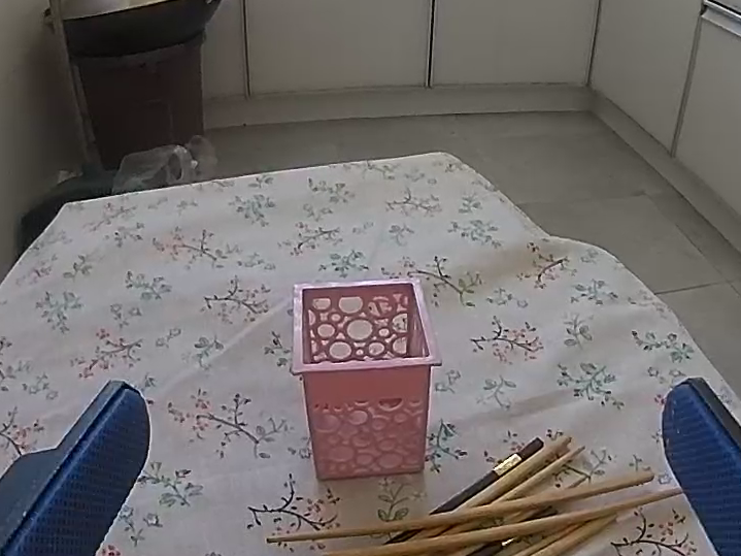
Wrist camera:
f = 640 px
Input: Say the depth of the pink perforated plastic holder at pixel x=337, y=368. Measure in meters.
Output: 0.317
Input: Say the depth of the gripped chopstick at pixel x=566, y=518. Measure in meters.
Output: 0.336
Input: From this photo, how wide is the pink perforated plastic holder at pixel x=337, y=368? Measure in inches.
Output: 2.6
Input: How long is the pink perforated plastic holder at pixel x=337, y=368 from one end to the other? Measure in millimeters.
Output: 119
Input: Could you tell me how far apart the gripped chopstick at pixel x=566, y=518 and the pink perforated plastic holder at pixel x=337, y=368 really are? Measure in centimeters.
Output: 16.4
